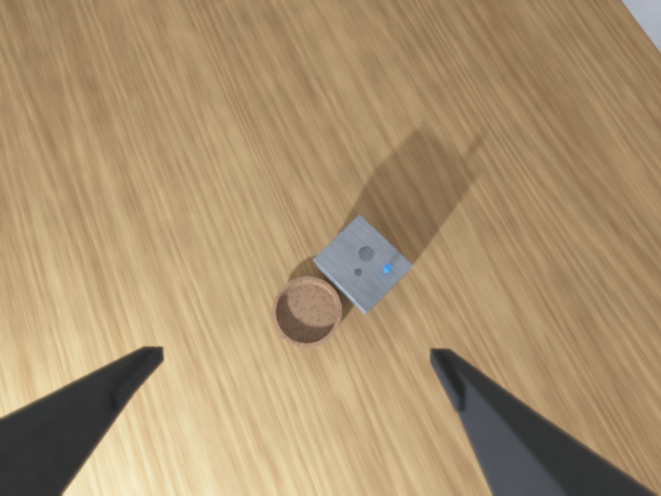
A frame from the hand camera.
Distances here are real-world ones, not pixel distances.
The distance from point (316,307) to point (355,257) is 89mm.
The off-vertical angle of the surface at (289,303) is 90°.
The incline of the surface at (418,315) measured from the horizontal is 0°.
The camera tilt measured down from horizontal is 77°.
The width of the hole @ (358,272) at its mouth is 9mm.
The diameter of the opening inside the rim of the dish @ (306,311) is 73mm.
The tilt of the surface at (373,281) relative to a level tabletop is 0°.
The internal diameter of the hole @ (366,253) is 17mm.
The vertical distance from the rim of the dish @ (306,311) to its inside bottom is 12mm.
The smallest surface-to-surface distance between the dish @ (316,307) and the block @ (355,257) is 5mm.
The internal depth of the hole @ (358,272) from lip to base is 7mm.
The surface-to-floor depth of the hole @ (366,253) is 8mm.
